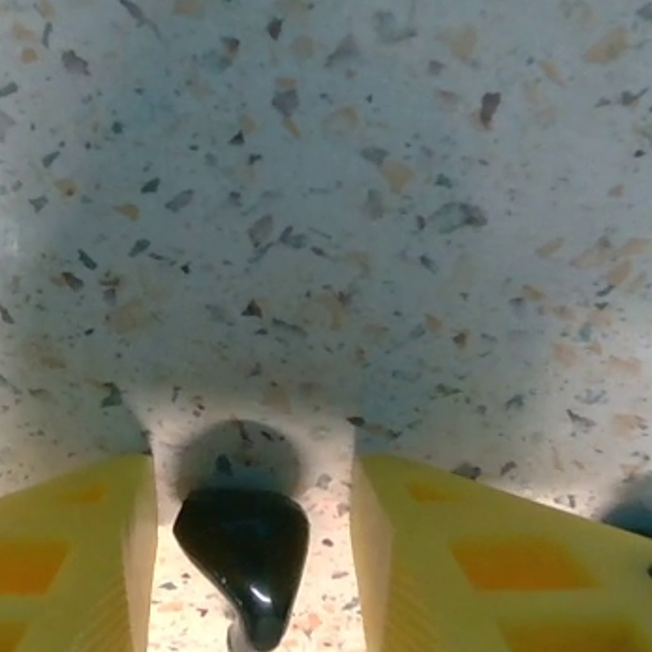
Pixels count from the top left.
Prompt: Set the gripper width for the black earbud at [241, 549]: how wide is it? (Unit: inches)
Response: ~0.5 in

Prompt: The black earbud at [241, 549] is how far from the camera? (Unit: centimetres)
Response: ~8.7 cm

